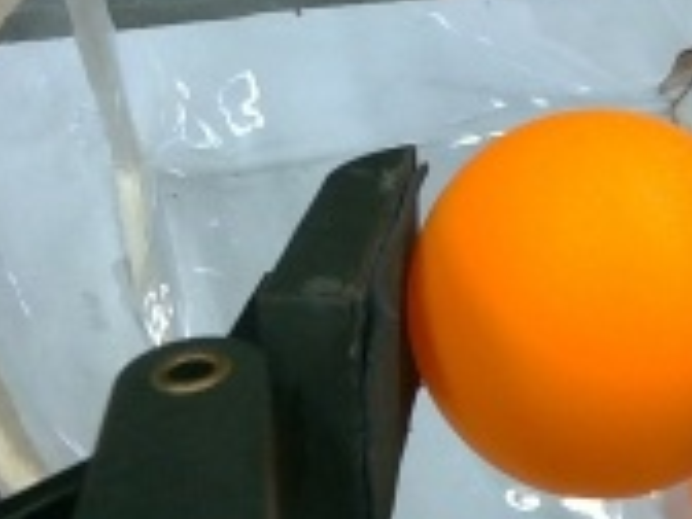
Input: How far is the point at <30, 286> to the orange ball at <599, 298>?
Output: 0.290 m
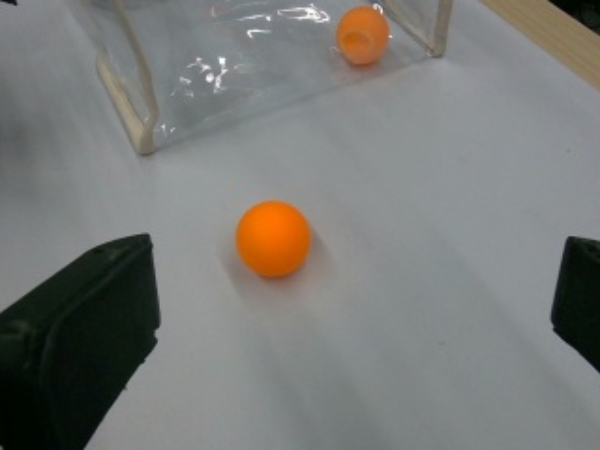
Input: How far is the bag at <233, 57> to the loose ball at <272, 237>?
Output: 0.190 m
